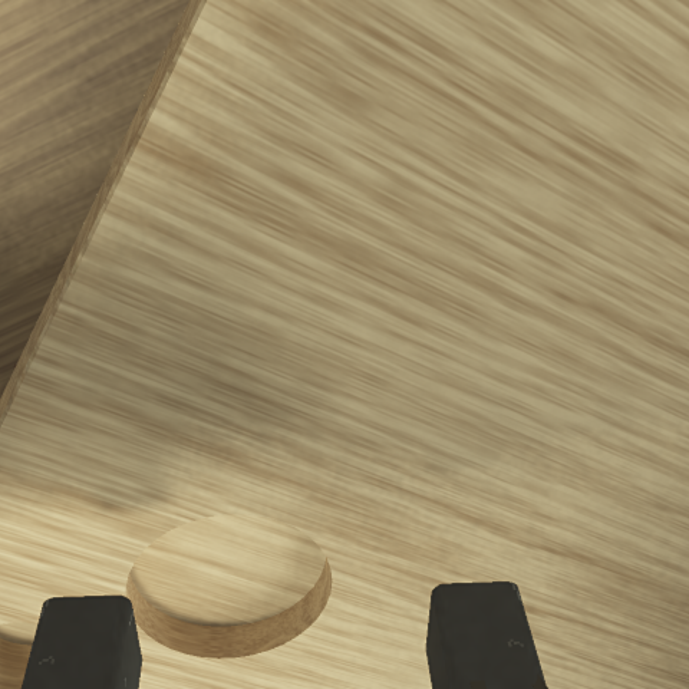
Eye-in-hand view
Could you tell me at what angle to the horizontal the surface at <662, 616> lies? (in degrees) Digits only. 0
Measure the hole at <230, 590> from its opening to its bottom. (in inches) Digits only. 0.3
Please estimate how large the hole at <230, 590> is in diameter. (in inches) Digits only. 1.4
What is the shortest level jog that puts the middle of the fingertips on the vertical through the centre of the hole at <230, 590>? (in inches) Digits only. 0.9
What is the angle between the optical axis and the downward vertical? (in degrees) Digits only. 34
